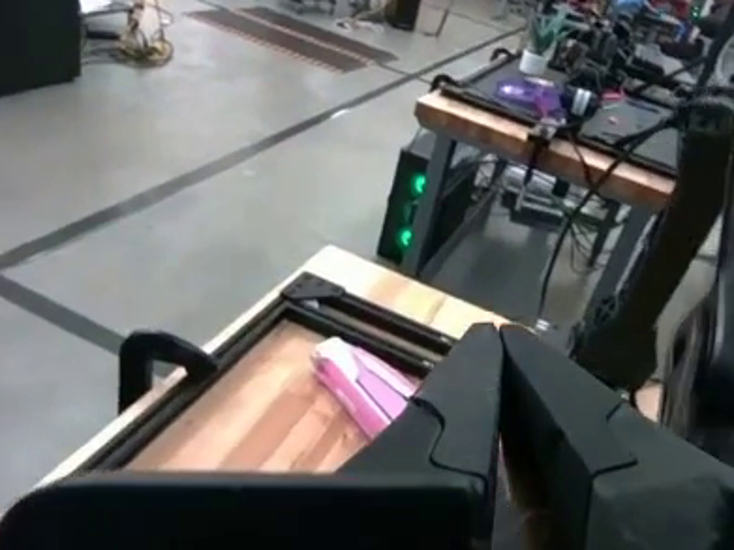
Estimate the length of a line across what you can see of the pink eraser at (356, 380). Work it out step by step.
Real size ≈ 6.1 cm
Endpoints: (338, 399), (377, 359)
Apparent size = sqrt((377 - 338)^2 + (399 - 359)^2) = 56 px
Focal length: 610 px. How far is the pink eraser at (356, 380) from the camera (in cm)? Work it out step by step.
Depth = focal length * real size / apparent size = 610 * 6.1 / 56 = 66.4 cm
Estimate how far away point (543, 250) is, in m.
2.745
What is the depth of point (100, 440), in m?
0.529
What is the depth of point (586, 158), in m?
1.641
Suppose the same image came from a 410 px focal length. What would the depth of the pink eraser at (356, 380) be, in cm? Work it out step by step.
Depth = focal length * real size / apparent size = 410 * 6.1 / 56 = 44.7 cm
